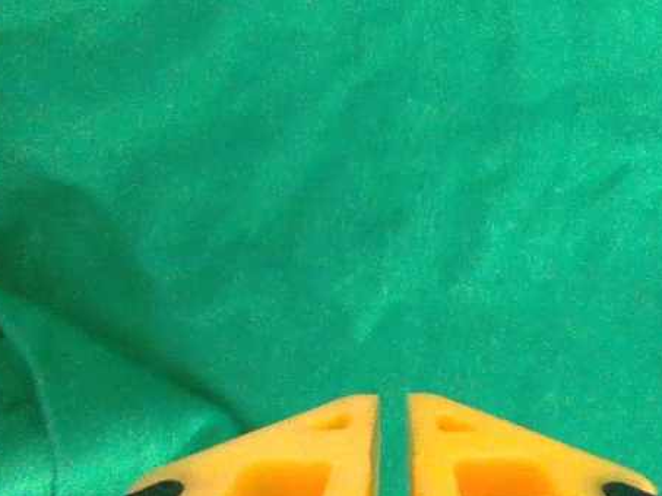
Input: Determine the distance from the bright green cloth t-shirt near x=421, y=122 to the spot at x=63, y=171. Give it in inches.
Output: The distance is about 2.9 inches.
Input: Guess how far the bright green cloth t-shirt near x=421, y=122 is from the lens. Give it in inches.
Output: About 4.8 inches.
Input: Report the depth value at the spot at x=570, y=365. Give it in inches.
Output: Looks like 5.4 inches.
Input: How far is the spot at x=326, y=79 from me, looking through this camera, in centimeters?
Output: Estimated at 11.9 centimeters.
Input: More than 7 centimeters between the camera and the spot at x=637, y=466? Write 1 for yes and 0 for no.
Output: 1
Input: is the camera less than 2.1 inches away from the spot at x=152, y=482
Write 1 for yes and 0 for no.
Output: 0
